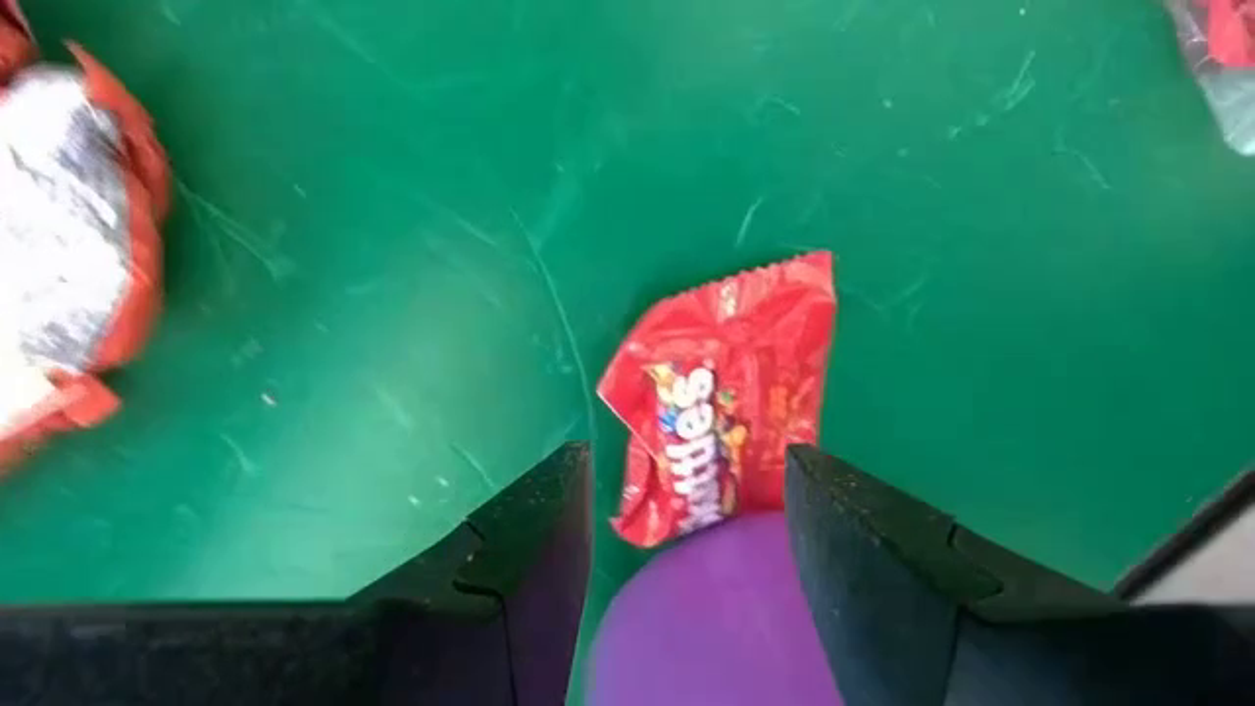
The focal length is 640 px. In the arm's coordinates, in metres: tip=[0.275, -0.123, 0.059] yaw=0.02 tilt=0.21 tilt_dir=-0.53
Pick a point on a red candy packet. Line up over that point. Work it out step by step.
Red candy packet: at (712, 381)
Spot straight below the gripper: (635, 343)
Offset right in the image ≈ 0.020 m
Offset up in the image ≈ -0.011 m
Image right, in the arm's axes = (cos(yaw), sin(yaw)) = (cos(0.02), sin(0.02)) = (1.000, 0.020)
Image up, in the arm's axes = (-sin(yaw), cos(yaw)) = (-0.020, 1.000)
Move = offset right × image right + offset up × image up = 0.020 × (1.000, 0.020) + (-0.011) × (-0.020, 1.000) = (0.020, -0.011) m
Goal = tip + move = (0.275, -0.123) + (0.020, -0.011) = (0.295, -0.134) m
Length of the move = √(0.020² + (-0.011)²) = 0.023 m
Lined up to begin with (within 0.02 m)? 0.023 ≥ 0.02, so no
